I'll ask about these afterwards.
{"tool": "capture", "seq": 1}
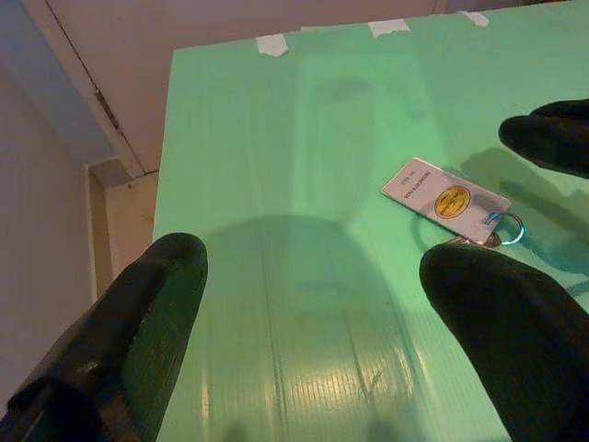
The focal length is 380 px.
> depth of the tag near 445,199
279 mm
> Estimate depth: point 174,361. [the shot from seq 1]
78 mm
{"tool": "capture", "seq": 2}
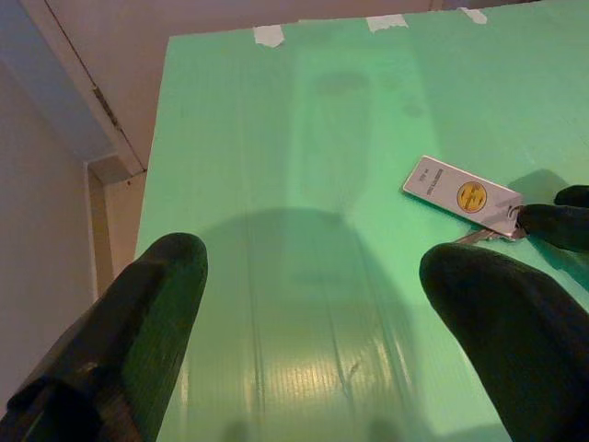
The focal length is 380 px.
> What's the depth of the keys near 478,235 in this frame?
257 mm
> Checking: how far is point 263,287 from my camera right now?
243 mm
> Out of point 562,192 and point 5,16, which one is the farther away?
point 5,16
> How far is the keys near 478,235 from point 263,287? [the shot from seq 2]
152 mm
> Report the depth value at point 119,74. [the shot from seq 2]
783 mm
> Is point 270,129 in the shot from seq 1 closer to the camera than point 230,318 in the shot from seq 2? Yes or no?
no
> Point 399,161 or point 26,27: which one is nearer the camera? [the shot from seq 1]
point 399,161
